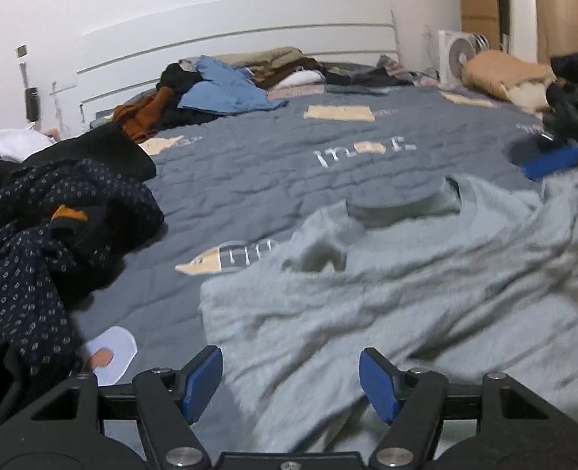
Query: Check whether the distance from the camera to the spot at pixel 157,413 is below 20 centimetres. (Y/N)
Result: Y.
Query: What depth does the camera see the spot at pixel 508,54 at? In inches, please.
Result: 65.0 inches.
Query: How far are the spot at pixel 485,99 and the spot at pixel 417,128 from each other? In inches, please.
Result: 26.8 inches.
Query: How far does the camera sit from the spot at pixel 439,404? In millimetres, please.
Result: 75 millimetres.
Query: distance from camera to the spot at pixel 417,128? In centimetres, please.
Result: 75.5 centimetres.
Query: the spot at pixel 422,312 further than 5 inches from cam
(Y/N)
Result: Y.
